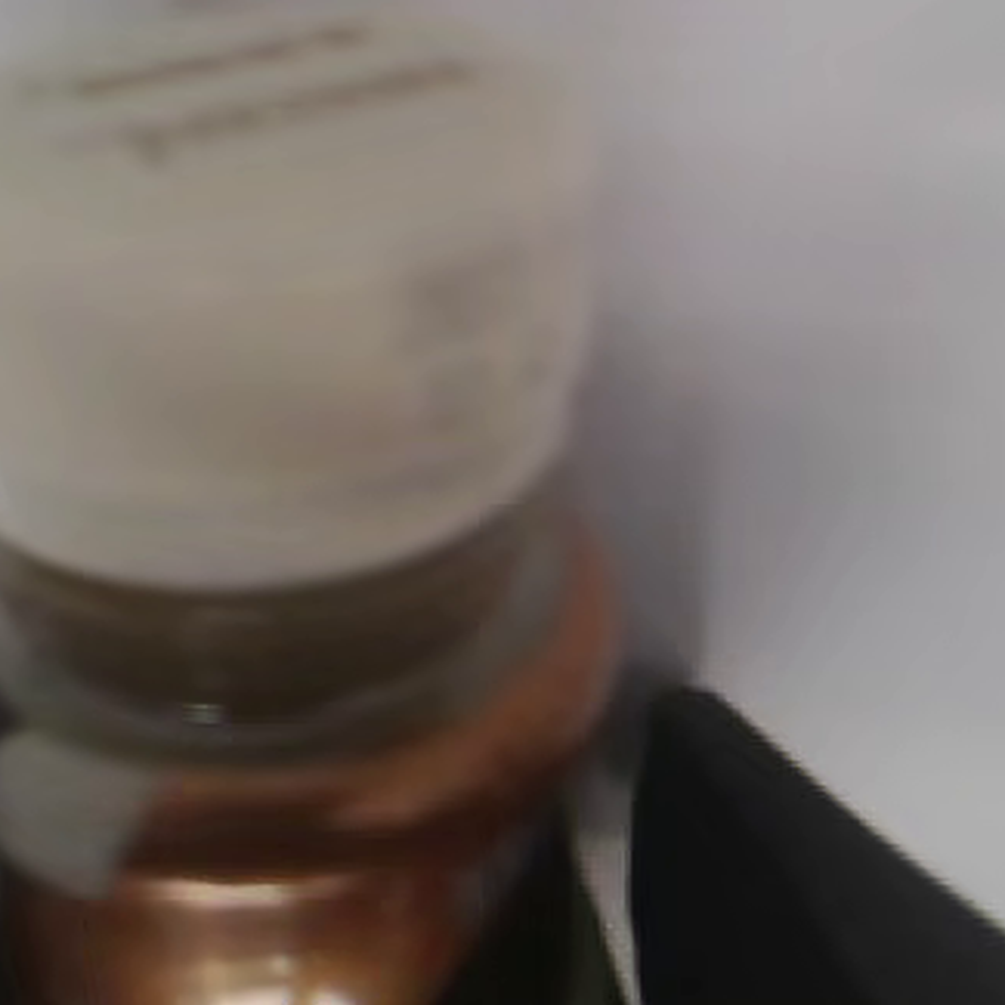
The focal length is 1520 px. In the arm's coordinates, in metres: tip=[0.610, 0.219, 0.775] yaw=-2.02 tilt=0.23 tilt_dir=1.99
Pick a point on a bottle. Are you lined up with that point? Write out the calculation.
Bottle: pixel (255, 889)
Going straight down, the gripper lands at: (325, 740)
Gap right in the picture ≈ 0.000 m
Gap up in the picture ≈ 0.025 m (measured parallel to the ground, though from here the point appears below the landing spot)
Picture right, in the arm's axes = (cos(yaw), sin(yaw)) = (cos(-2.02), sin(-2.02)) = (-0.434, -0.901)
Picture up, in the arm's axes = (-sin(yaw), cos(yaw)) = (0.901, -0.434)
Move = gap right * picture right + gap up * picture up = 0.000 * (-0.434, -0.901) + 0.025 * (0.901, -0.434) = (0.023, -0.011) m
Goal = tip + move = (0.610, 0.219) + (0.023, -0.011) = (0.633, 0.208) m
Length of the move = sqrt(0.023^2 + (-0.011)^2) = 0.025 m
Lined up (within 0.02 m)? 0.025 >= 0.02, so no
